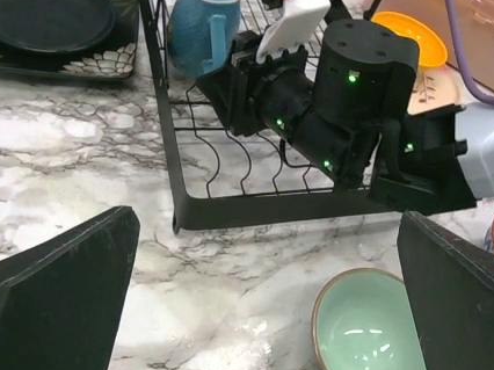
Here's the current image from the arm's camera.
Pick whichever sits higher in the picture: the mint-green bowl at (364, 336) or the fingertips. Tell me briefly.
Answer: The fingertips are higher in the picture.
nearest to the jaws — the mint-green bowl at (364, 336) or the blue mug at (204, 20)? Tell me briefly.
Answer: The answer is the mint-green bowl.
